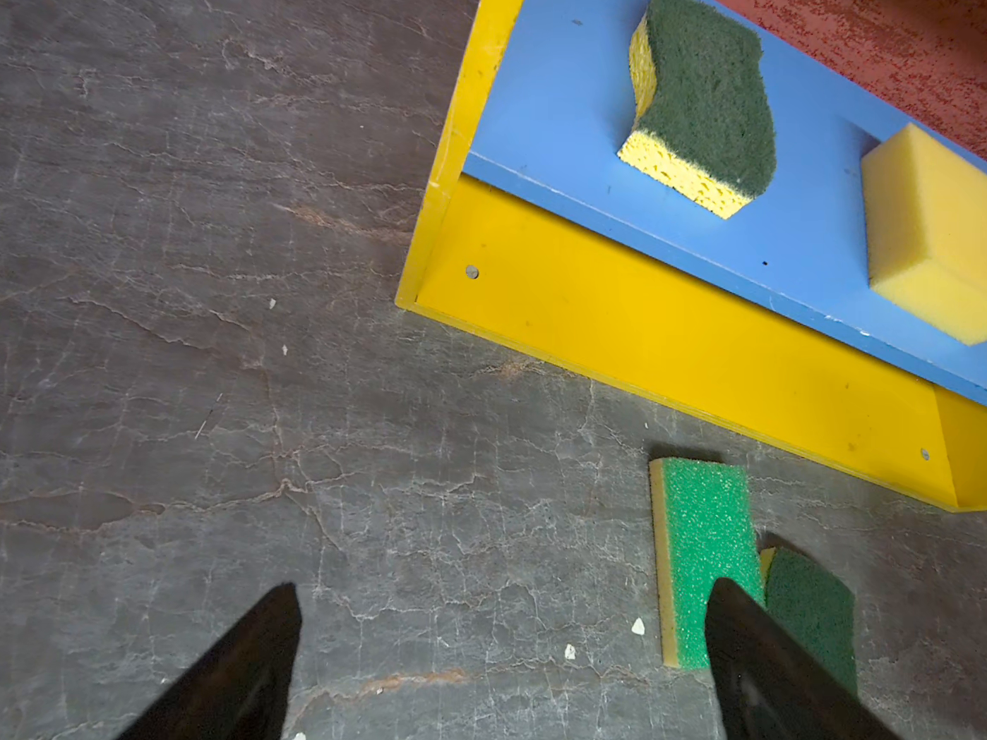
- If this shot were displayed mirrored, like a selfie preview, is the yellow sponge at (938, 229) on the left or right of the scourer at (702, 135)?
- left
- Suppose wrapping paper unrolled sideways across the frame reached the yellow sponge at (938, 229) first and the scourer second. Which edge, right or left, did it start at?
- right
- Would an arrow drawn from the gripper pointing toward the green-topped sponge at (811, 602) aim to the left or right?
- right
- Which side edge of the frame is the green-topped sponge at (811, 602) closest to: right or left?
- right
